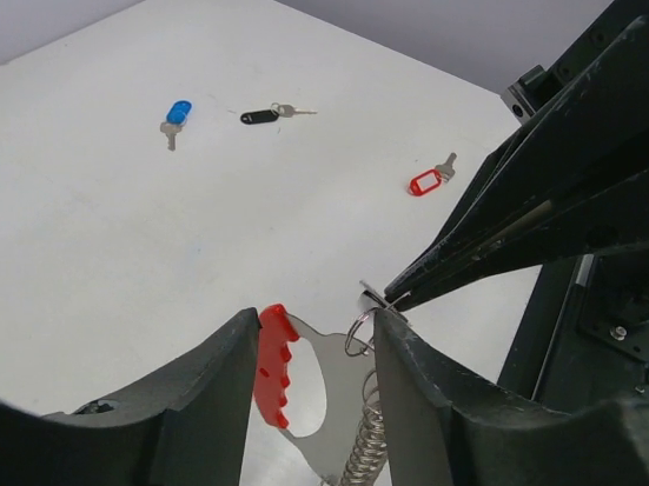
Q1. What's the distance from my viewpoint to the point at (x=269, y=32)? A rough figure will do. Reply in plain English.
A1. The estimated depth of the point at (x=269, y=32) from the camera is 0.73 meters.

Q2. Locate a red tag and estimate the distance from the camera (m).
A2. (x=425, y=184), 0.54 meters

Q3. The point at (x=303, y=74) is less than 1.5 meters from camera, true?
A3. Yes.

